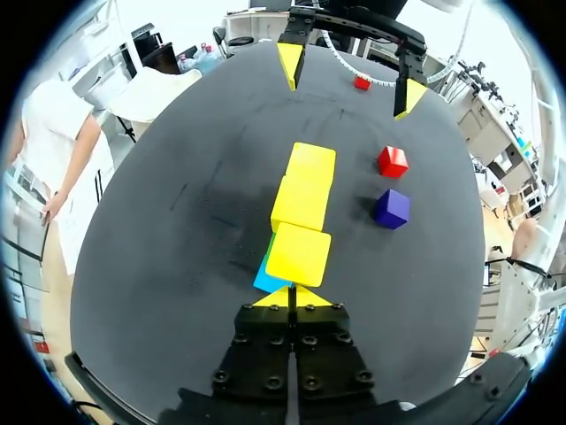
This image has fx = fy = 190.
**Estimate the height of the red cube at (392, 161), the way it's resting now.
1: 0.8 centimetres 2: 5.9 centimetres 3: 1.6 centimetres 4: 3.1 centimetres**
4

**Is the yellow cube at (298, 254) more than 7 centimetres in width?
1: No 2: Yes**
1

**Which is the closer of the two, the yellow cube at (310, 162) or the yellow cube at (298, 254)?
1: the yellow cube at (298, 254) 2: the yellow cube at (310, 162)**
1

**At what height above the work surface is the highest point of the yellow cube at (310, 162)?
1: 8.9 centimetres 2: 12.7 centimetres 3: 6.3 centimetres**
1

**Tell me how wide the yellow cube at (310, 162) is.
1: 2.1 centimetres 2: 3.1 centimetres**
2

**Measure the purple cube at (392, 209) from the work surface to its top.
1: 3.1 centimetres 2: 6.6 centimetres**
1

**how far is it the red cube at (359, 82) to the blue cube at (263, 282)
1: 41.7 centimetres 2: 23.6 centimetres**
1

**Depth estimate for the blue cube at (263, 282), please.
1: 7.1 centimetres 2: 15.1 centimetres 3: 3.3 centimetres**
2

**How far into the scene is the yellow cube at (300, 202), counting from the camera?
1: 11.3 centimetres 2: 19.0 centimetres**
1

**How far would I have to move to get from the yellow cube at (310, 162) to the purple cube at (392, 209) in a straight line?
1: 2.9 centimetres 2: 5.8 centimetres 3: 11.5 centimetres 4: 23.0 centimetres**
3

